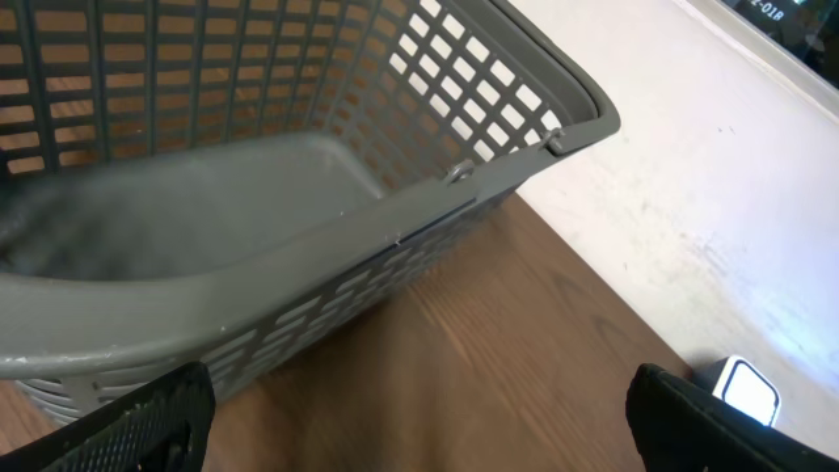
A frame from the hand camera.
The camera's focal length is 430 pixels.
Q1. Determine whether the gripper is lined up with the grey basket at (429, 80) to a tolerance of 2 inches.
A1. yes

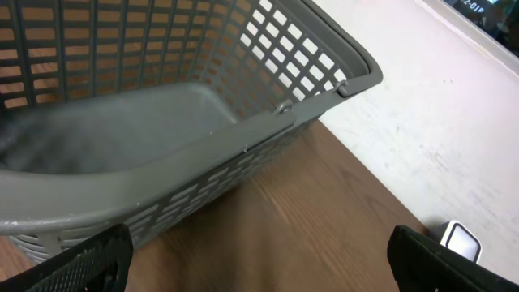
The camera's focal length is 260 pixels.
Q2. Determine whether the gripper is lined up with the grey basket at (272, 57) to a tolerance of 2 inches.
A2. yes

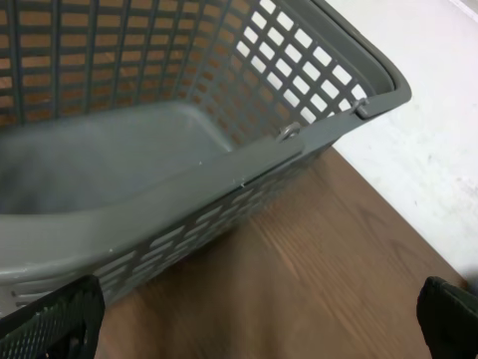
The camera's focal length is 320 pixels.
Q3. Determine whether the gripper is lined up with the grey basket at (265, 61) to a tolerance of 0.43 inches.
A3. no

